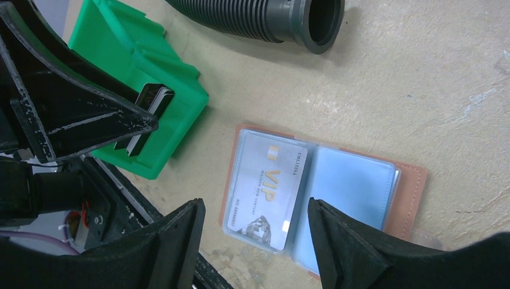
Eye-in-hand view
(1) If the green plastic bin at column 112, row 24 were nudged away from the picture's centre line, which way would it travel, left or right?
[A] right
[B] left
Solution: B
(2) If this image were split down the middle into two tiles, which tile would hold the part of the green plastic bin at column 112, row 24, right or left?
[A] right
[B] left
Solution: B
